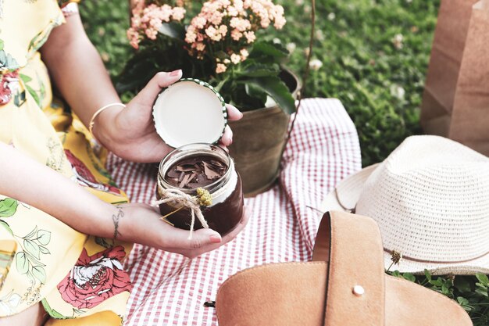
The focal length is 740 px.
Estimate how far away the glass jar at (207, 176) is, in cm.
67.9
